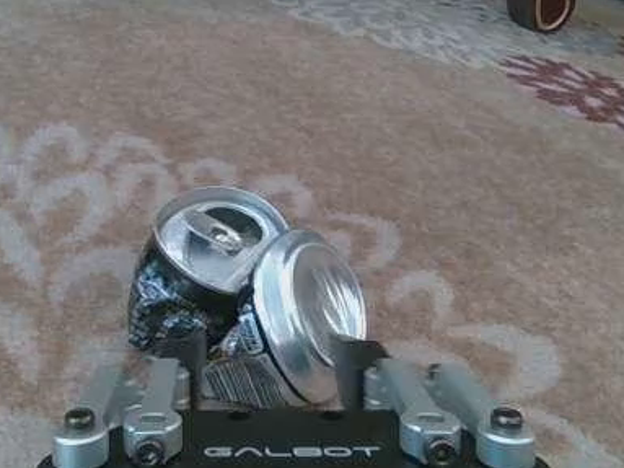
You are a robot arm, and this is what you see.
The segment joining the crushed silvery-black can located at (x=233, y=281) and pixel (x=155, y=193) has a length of 12.9 centimeters.
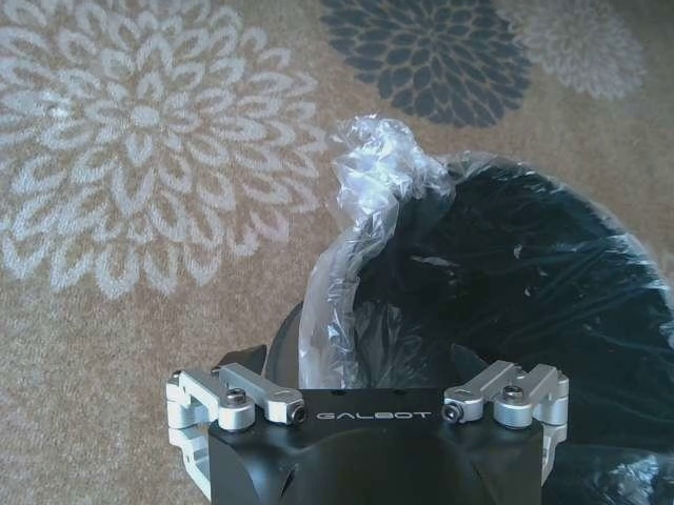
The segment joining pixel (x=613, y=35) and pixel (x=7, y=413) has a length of 113.7 centimeters.
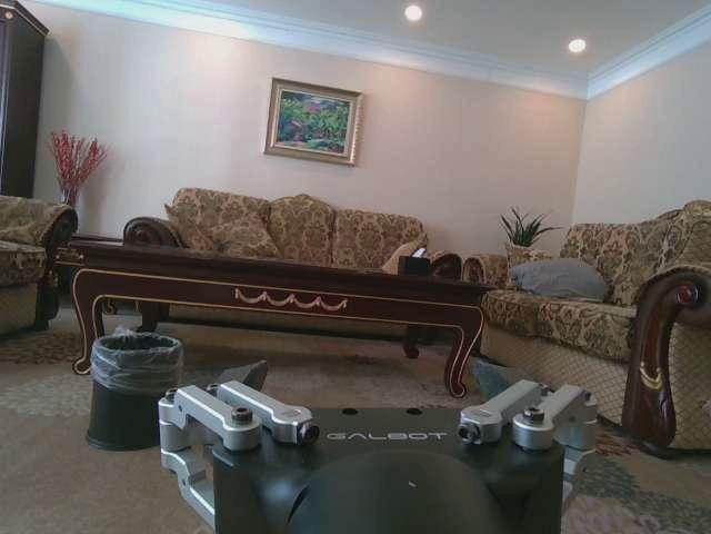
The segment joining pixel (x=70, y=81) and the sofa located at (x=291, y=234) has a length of 216.5 centimeters.
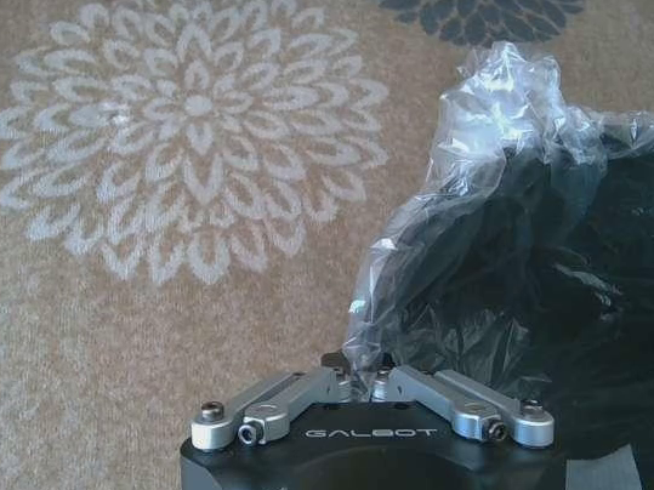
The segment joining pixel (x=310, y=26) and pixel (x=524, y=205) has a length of 51.8 centimeters.
